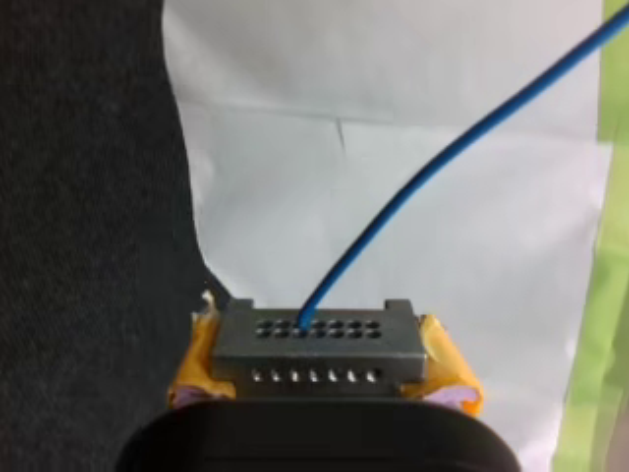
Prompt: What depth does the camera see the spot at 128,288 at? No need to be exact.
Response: 52 cm

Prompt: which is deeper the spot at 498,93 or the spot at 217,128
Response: the spot at 217,128

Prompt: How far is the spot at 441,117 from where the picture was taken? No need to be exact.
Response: 41 cm

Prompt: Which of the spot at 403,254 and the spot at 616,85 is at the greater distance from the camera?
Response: the spot at 403,254

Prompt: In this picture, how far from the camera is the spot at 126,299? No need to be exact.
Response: 52 cm

